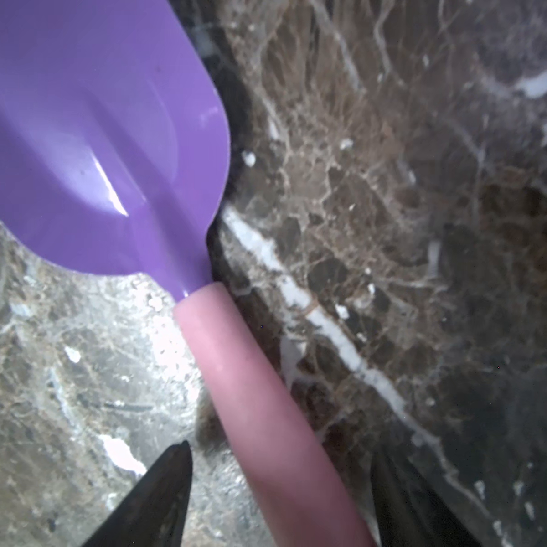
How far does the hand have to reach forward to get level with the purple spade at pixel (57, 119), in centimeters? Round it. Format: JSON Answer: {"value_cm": 4}
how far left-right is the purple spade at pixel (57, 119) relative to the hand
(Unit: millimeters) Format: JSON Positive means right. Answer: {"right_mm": -65}
